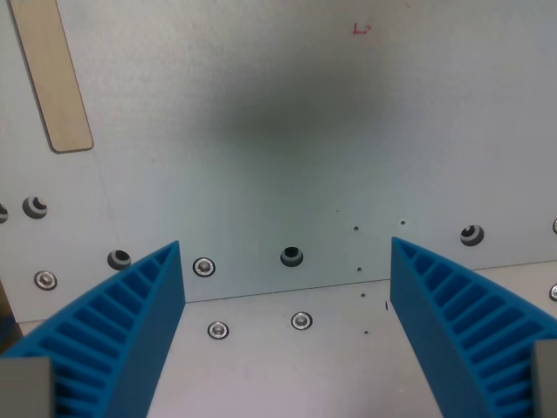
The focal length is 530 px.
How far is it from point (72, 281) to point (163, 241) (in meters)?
0.085

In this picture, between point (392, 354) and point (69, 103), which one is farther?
point (392, 354)

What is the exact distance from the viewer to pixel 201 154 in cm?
38.5

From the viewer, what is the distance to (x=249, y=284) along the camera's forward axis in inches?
17.07

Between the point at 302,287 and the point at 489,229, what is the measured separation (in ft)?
0.507

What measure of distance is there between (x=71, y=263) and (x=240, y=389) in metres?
0.188

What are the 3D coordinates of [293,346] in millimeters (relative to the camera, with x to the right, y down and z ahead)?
(13, 120, 463)

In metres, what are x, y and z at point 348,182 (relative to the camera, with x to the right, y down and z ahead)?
(0.053, -0.020, 0.396)

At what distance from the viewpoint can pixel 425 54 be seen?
1.170 ft

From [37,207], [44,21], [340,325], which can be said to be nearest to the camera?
[44,21]

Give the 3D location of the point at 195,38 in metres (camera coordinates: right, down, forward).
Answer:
(-0.055, -0.112, 0.350)

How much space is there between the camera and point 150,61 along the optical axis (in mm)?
356

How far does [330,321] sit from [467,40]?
0.802ft

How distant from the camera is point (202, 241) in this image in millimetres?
415

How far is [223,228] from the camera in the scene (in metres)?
0.411

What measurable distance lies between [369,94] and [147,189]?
17.6cm

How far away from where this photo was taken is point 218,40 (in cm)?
35.1

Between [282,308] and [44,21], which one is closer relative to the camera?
[44,21]

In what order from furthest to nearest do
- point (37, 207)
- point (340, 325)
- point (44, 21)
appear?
point (340, 325)
point (37, 207)
point (44, 21)

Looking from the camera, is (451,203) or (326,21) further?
(451,203)

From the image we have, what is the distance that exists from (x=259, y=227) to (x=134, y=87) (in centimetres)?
13.7

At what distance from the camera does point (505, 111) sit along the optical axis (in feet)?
1.229

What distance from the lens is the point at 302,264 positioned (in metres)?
0.426
